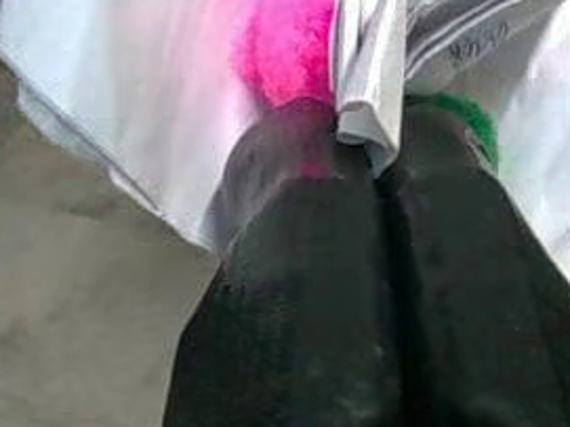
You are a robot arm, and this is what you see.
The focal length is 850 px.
what is distance of the spot at 76,329 to the camera
A) 103.3 cm
B) 32.5 cm
C) 184.2 cm
D) 58.0 cm
A
Tell me the distance from the viewpoint to the spot at 15,409.
A) 52.5 cm
B) 96.1 cm
B
what's the real distance the spot at 15,409 to the spot at 177,1
A) 154.8 cm
B) 92.5 cm
B
How far from the camera would you say the spot at 177,1 is?
A) 4.7 cm
B) 17.2 cm
C) 7.2 cm
D) 11.1 cm
D
Estimate, in the real 3D scene, the distance from the spot at 76,329 to the spot at 240,32.
A) 96.4 cm
B) 171.4 cm
A
Can you estimate how far the spot at 564,106 is from the spot at 228,91?
A) 10.7 cm
B) 1.1 cm
C) 5.0 cm
D) 2.3 cm
C
distance from camera to the spot at 564,106?
A) 6.9 cm
B) 12.3 cm
B
Give the depth of the spot at 240,32 relative to the camera.
A) 17.0 cm
B) 7.5 cm
C) 11.3 cm
D) 5.0 cm
C
